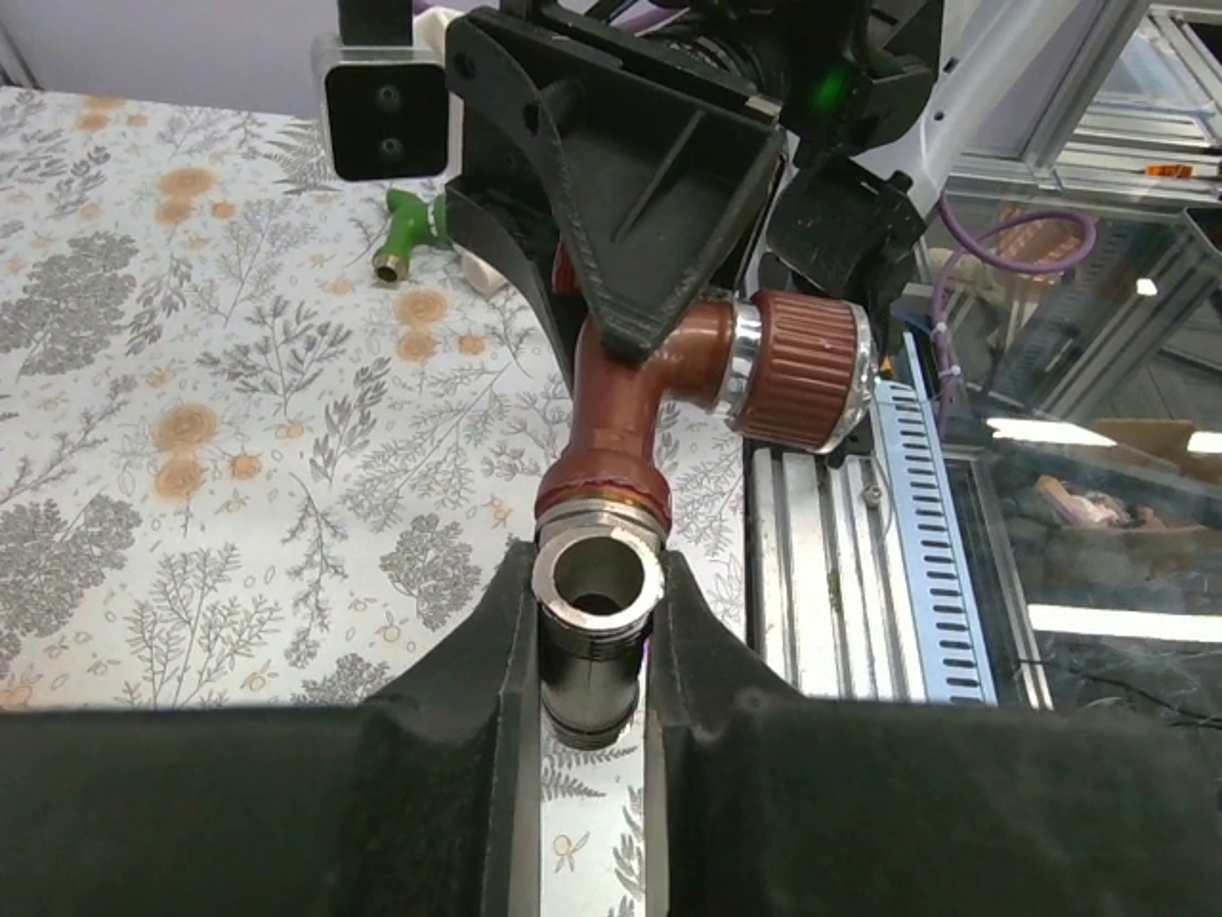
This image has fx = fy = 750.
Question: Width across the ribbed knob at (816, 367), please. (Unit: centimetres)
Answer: 2.7

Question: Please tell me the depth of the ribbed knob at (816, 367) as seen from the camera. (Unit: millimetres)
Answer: 167

